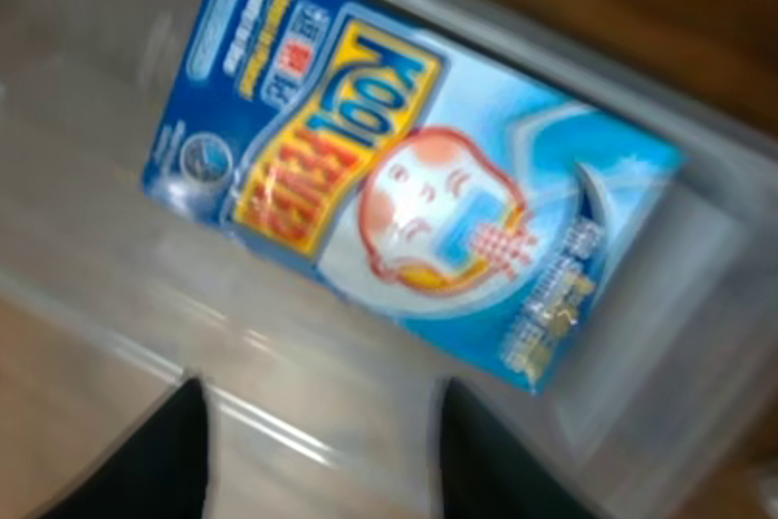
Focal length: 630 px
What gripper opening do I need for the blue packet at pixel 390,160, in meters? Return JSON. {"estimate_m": 0.10}
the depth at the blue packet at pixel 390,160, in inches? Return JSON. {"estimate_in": 9}
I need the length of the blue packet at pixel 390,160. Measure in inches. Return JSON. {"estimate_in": 7}
